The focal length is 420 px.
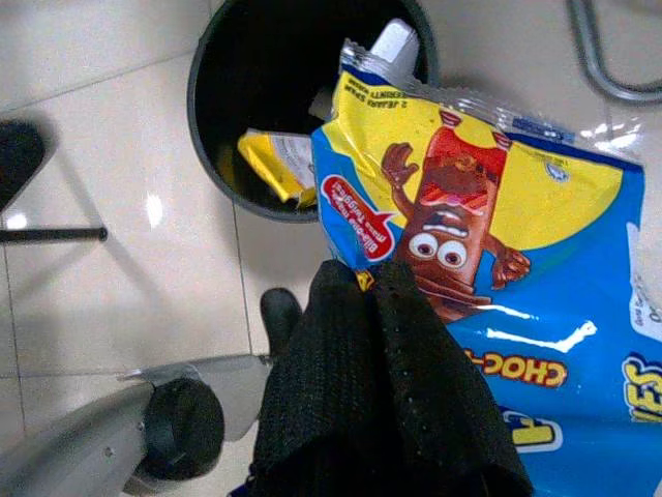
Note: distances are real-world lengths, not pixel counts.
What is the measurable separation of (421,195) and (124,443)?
0.294m

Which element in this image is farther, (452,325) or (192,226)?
(192,226)

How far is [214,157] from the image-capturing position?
1.424 ft

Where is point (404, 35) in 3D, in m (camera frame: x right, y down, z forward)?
(0.062, -0.178, 0.352)

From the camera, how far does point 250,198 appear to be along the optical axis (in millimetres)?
432

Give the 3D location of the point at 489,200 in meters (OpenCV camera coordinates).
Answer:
(0.045, -0.013, 0.118)

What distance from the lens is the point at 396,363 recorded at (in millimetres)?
62

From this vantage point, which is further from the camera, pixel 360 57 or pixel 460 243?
pixel 360 57

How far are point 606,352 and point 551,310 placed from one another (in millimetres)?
16

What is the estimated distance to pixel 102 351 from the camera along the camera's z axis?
779 millimetres

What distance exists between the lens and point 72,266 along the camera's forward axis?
2.603 ft

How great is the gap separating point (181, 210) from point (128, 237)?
0.123 meters

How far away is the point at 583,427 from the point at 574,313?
28mm

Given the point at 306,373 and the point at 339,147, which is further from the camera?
the point at 339,147

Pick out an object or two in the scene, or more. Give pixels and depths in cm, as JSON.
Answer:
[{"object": "yellow wrapper", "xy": [274, 159], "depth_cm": 47.9}]

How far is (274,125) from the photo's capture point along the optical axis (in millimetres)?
539

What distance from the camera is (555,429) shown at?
104 millimetres

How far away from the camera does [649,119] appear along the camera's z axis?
524 mm
